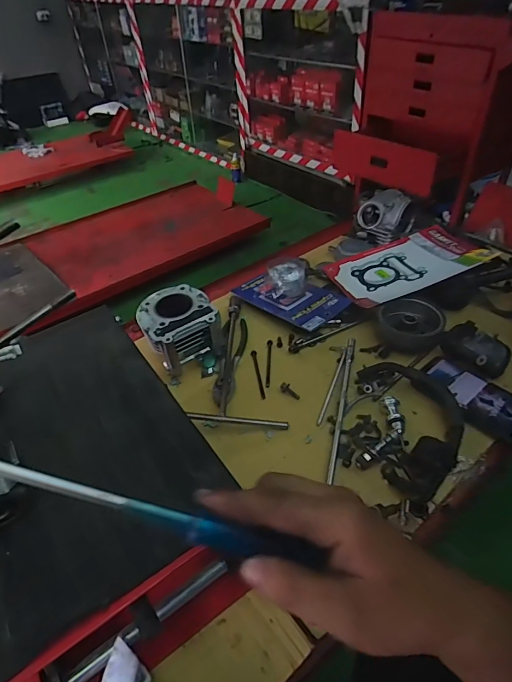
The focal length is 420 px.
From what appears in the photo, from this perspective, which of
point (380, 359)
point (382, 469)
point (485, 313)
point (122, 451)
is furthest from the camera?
point (485, 313)

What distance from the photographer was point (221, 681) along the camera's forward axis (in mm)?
398

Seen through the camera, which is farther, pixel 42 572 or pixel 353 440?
pixel 353 440

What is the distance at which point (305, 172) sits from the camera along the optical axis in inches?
101.57

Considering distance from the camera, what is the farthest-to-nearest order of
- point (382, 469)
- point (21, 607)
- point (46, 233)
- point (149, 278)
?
point (46, 233), point (149, 278), point (382, 469), point (21, 607)

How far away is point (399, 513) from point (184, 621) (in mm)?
240

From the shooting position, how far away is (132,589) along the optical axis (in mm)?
314

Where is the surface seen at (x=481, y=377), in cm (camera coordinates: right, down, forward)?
(33.7, 5.5, 62.7)

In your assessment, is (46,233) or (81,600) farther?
(46,233)

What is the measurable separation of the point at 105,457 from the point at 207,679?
232mm

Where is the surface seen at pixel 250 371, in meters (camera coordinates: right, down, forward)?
(-0.009, 0.050, 0.689)

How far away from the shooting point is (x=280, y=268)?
788mm

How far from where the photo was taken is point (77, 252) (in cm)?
205.2

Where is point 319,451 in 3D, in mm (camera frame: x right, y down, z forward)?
(86, 149, 565)

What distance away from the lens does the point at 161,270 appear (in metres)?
2.015

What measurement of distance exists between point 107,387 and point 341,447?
0.314m

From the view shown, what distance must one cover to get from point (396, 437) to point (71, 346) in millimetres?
427

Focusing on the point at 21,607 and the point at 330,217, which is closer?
the point at 21,607

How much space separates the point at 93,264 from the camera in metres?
1.953

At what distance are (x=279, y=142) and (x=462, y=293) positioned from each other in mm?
2240

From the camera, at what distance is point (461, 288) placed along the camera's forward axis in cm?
78.7

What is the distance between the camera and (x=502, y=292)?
0.791 metres

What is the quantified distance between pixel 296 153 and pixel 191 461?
2.560m
